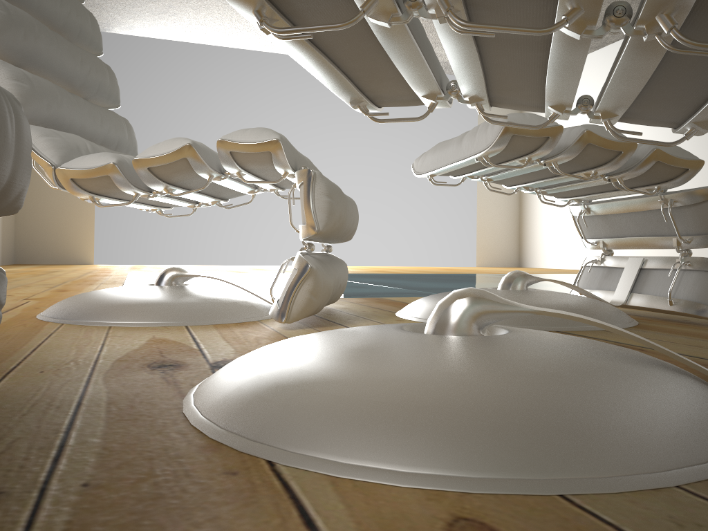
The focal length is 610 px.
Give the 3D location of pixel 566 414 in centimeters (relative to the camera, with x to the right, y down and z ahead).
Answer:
(15, 12, 42)

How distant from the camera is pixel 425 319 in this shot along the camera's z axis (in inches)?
51.5

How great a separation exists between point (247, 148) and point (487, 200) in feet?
23.4

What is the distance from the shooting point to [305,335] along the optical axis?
0.69m

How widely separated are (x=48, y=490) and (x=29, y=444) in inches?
4.0

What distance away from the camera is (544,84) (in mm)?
675

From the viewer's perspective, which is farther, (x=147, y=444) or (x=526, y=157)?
(x=526, y=157)

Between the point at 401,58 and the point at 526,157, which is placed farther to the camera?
the point at 526,157

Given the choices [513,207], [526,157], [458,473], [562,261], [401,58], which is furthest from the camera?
[513,207]

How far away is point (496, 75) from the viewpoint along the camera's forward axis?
2.21ft

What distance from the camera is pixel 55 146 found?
1201mm

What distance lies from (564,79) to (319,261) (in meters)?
0.74

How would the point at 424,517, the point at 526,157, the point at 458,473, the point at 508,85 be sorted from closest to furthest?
1. the point at 424,517
2. the point at 458,473
3. the point at 508,85
4. the point at 526,157

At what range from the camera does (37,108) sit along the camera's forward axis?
4.10ft

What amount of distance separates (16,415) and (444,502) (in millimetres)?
387

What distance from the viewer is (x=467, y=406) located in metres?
0.43

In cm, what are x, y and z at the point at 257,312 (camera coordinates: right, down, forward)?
(-21, 14, 133)

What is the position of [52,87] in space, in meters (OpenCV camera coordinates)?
(-0.65, -0.34, 1.31)

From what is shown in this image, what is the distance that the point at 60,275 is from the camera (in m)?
3.51

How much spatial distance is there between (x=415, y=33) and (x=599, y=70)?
273 inches

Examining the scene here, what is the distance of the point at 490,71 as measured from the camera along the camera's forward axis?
0.67m

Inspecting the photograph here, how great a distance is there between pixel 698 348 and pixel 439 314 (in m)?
0.59

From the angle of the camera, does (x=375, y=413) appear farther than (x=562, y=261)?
No
